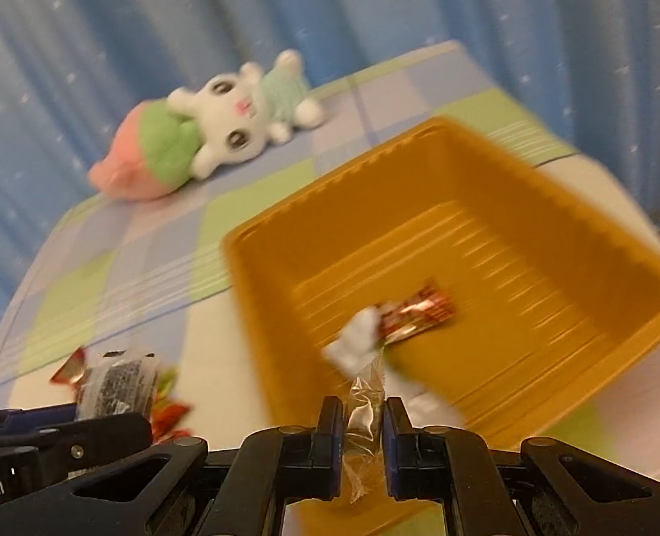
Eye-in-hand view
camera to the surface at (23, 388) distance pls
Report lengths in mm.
It's 488 millimetres away.
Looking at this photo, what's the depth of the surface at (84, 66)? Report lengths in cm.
74.2 centimetres, roughly.
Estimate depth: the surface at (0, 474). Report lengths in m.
Close to 0.106 metres.
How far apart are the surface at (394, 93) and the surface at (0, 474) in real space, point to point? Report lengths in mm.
Estimated: 597 millimetres.
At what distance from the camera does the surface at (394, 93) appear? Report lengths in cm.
It's 59.7 centimetres away.
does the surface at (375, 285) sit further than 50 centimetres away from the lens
no
